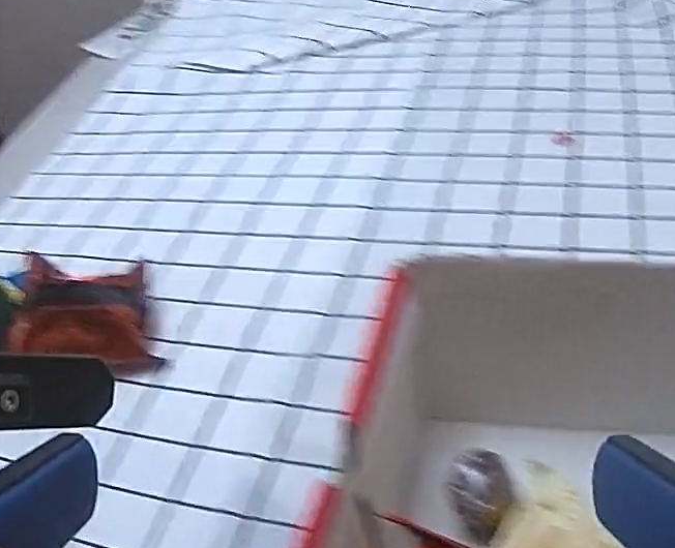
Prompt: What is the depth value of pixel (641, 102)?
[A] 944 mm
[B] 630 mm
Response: [B] 630 mm

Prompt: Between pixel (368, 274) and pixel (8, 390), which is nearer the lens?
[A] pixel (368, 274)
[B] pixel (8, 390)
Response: [B] pixel (8, 390)

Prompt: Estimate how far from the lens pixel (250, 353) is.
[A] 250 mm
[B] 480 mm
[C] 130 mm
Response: [B] 480 mm

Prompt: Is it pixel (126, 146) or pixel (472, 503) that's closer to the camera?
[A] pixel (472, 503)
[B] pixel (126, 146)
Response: [A] pixel (472, 503)

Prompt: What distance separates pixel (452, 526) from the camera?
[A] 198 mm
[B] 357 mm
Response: [B] 357 mm

